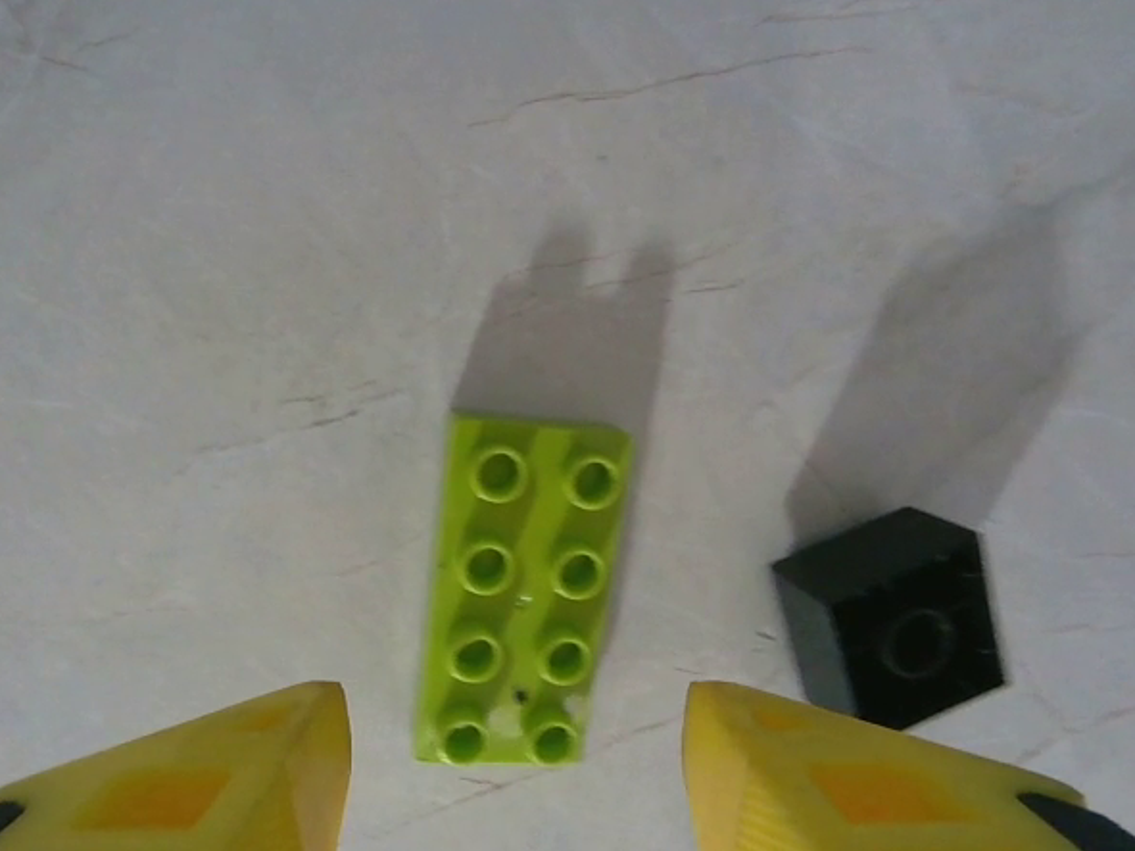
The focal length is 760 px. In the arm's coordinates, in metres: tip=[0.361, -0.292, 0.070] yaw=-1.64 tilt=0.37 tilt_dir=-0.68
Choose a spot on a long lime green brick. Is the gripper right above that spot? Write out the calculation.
Long lime green brick: pixel (527, 586)
Where the gripper would land: (467, 612)
Gap right in the picture ≈ 0.011 m
Gap up in the picture ≈ 0.005 m
Picture right, in the arm's axes = (cos(yaw), sin(yaw)) = (cos(-1.64), sin(-1.64)) = (-0.069, -0.998)
Picture up, in the arm's axes = (-sin(yaw), cos(yaw)) = (0.998, -0.069)
Move = gap right * picture right + gap up * picture up = 0.011 * (-0.069, -0.998) + 0.005 * (0.998, -0.069) = (0.004, -0.011) m
Goal = tip + move = (0.361, -0.292) + (0.004, -0.011) = (0.365, -0.303) m
Distance to move = sqrt(0.004^2 + (-0.011)^2) = 0.012 m
Lined up (within 0.02 m)? 0.012 < 0.02, so yes
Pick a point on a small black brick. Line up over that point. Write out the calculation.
Small black brick: pixel (893, 615)
Where the gripper would land: (467, 612)
Gap right in the picture ≈ 0.073 m
Gap up in the picture ≈ -0.002 m
Picture right, in the arm's axes = (cos(yaw), sin(yaw)) = (cos(-1.64), sin(-1.64)) = (-0.069, -0.998)
Picture up, in the arm's axes = (-sin(yaw), cos(yaw)) = (0.998, -0.069)
Move = gap right * picture right + gap up * picture up = 0.073 * (-0.069, -0.998) + (-0.002) * (0.998, -0.069) = (-0.007, -0.073) m
Goal = tip + move = (0.361, -0.292) + (-0.007, -0.073) = (0.354, -0.365) m
Distance to move = sqrt((-0.007)^2 + (-0.073)^2) = 0.073 m
Lined up before moving (within 0.02 m)? 0.073 >= 0.02, so no
